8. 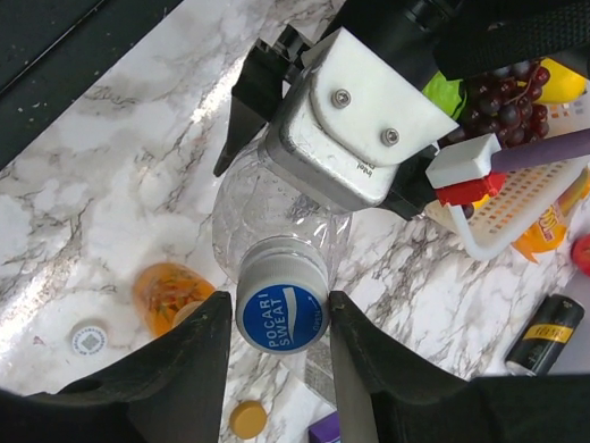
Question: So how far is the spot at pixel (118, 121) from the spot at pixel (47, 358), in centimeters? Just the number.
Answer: 21.0

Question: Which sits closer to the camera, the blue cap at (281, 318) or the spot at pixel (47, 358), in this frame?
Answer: blue cap at (281, 318)

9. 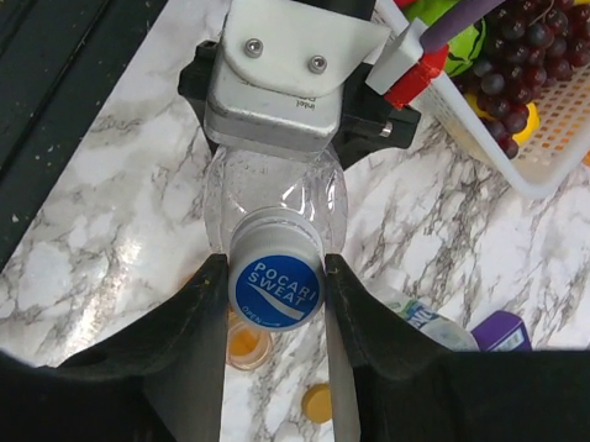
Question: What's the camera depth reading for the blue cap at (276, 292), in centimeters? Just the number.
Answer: 13.9

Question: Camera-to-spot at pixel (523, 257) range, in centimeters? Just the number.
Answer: 61.3

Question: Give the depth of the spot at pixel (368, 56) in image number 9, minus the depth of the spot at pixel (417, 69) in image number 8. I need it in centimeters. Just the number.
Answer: -4.9

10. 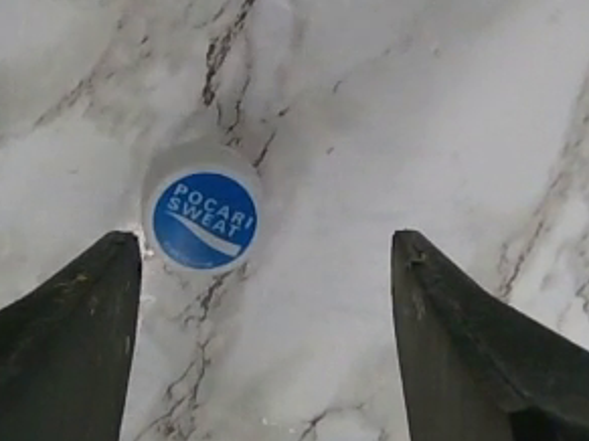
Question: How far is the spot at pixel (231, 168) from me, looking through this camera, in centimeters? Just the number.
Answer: 18.7

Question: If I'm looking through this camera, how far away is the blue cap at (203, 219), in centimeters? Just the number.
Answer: 18.8

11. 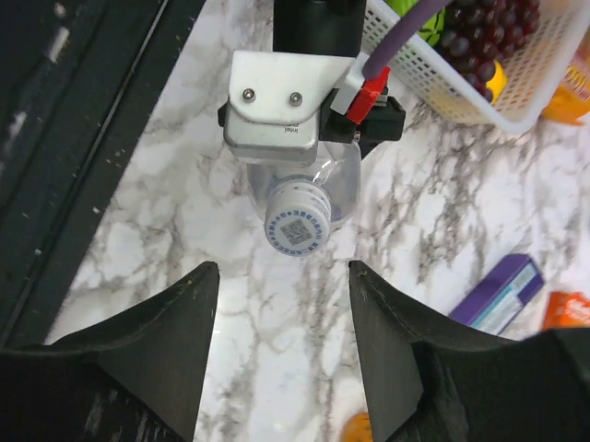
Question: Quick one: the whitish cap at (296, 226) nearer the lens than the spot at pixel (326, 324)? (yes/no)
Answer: Yes.

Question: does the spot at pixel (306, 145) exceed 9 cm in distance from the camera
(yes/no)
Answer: Yes.

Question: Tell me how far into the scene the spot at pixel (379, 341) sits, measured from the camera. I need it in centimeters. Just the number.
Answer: 9.3

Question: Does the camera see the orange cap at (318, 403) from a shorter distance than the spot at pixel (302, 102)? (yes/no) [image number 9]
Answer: No.

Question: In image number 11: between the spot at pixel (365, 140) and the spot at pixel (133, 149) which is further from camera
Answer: spot at pixel (133, 149)

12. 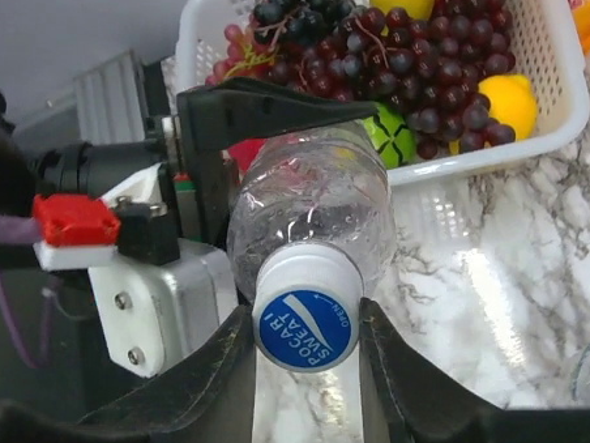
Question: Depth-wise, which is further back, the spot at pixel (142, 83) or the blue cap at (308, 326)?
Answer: spot at pixel (142, 83)

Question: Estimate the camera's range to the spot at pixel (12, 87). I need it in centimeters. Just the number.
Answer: 70.9

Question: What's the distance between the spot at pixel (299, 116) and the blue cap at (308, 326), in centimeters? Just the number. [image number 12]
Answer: 13.5

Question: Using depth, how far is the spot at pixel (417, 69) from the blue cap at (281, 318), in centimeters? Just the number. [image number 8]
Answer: 13.1

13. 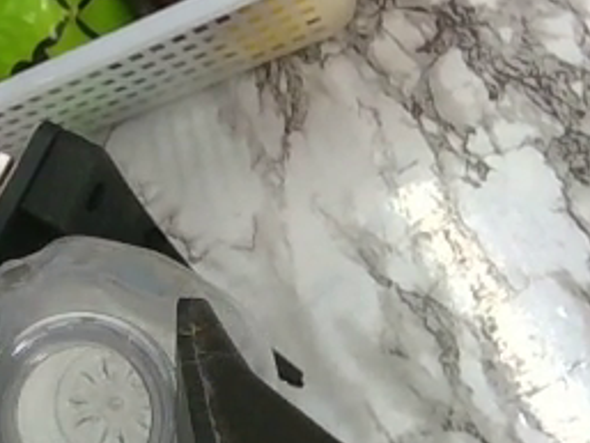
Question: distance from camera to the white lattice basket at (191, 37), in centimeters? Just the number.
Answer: 38.9

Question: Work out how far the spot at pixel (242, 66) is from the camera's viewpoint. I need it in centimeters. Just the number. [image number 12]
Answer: 51.5

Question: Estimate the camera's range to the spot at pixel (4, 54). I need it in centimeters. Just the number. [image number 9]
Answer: 36.1

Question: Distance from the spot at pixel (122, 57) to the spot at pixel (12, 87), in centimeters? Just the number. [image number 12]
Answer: 14.9

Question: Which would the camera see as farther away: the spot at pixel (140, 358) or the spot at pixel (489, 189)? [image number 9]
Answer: spot at pixel (489, 189)

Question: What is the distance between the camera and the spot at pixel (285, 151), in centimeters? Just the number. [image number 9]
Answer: 16.1

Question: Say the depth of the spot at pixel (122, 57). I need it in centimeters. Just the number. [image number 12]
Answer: 71.3

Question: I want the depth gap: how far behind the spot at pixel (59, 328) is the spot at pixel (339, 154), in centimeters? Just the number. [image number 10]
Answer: 10.2

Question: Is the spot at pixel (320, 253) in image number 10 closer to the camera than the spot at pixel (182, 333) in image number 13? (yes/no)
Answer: No.

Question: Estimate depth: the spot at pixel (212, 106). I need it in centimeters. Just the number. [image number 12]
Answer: 19.2

